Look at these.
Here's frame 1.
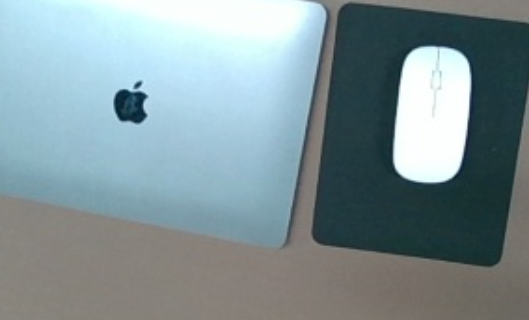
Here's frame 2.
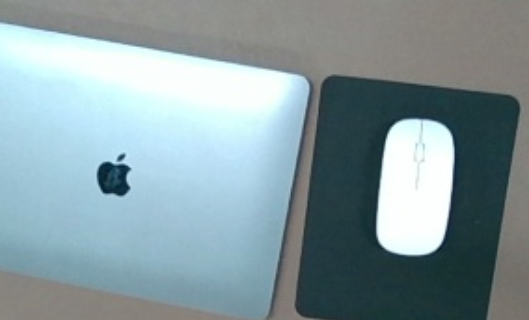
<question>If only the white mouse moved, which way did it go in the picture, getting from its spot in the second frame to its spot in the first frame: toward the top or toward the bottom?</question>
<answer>toward the top</answer>
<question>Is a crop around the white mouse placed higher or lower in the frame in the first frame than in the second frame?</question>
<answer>higher</answer>
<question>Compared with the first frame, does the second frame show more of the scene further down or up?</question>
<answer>up</answer>
